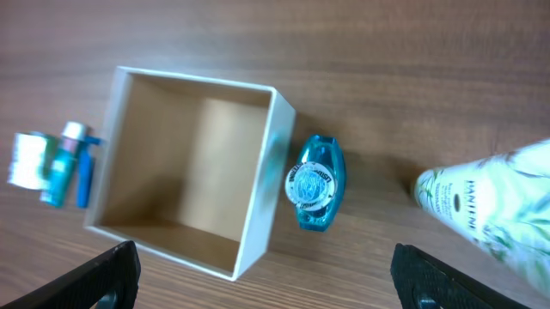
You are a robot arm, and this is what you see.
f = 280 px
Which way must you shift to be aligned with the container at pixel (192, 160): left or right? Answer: left
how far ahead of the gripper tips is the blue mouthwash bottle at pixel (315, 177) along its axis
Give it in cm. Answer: 8.2
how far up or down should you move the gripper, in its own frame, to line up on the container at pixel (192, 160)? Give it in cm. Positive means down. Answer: 10.1
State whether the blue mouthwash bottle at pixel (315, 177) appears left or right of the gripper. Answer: right
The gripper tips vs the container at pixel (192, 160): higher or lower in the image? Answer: lower
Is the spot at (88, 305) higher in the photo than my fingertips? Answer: no
